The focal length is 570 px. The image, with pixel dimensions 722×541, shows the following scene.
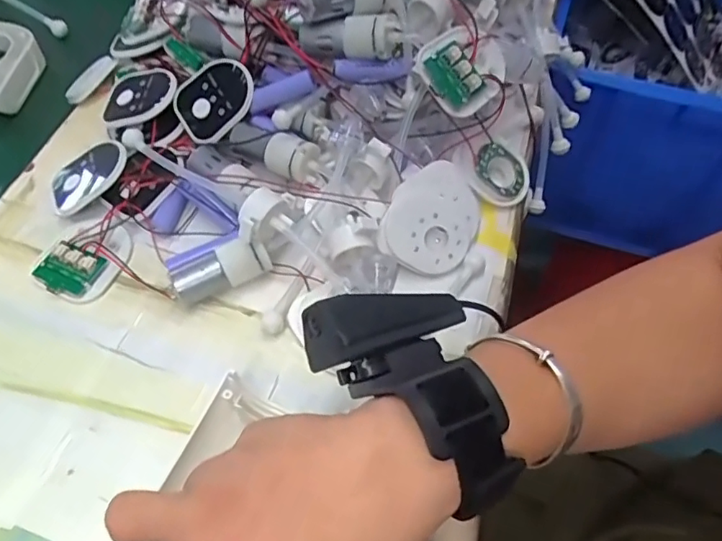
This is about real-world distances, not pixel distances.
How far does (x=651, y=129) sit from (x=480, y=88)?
0.277 metres

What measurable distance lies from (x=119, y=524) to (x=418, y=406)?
12.0 centimetres

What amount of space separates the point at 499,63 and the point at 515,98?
8.5 cm

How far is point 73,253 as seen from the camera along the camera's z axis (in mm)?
346

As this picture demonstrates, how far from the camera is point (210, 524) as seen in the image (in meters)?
0.206

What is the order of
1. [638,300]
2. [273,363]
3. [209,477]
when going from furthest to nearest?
[273,363]
[638,300]
[209,477]

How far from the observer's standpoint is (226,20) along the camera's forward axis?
1.279ft

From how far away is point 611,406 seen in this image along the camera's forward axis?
0.260 metres

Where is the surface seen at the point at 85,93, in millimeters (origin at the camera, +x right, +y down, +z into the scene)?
(-213, -137, 436)

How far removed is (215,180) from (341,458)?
209 millimetres

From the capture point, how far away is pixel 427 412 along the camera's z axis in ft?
0.665

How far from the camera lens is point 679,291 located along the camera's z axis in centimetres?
26.4

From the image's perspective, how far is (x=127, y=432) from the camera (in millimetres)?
299

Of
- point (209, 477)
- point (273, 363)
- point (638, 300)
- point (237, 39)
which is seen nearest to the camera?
point (209, 477)

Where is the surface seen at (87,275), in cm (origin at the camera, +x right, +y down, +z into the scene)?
(-16.5, 0.3, 34.2)

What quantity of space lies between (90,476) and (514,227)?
29.3 cm

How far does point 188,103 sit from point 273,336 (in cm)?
17.8

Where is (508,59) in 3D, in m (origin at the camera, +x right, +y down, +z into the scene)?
(0.098, -0.140, 0.376)

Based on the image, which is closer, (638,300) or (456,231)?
(638,300)

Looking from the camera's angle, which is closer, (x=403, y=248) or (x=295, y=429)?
(x=295, y=429)

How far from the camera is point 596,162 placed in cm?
58.7

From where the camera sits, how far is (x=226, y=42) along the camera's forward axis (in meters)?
0.390
